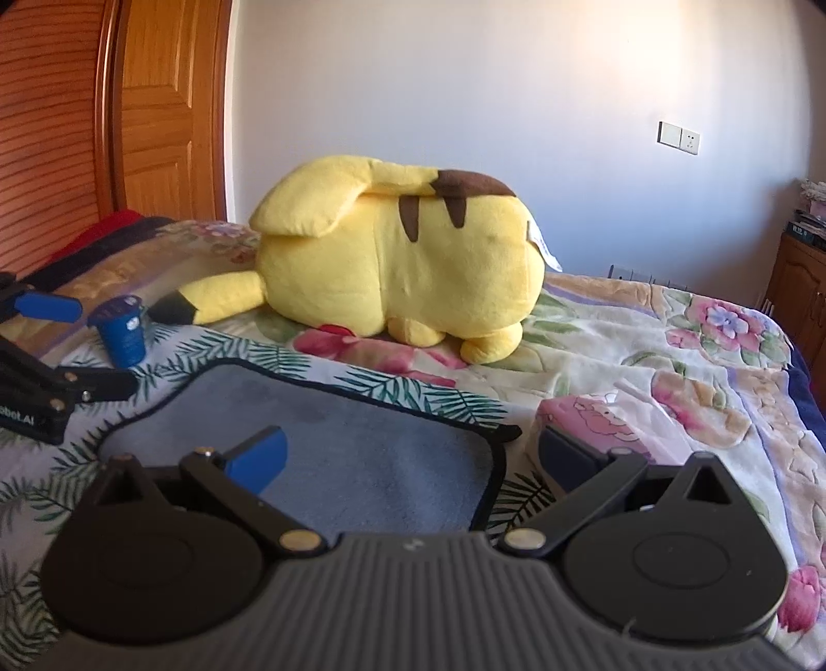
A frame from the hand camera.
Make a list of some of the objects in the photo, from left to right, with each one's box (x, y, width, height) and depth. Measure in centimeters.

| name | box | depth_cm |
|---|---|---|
| blue plastic cup | [87, 295, 59, 74] | 31.7 |
| gray mat | [100, 364, 404, 177] | 27.1 |
| wooden door | [114, 0, 116, 219] | 110.4 |
| yellow plush toy | [150, 156, 411, 207] | 44.9 |
| white wall socket | [679, 129, 21, 26] | 98.5 |

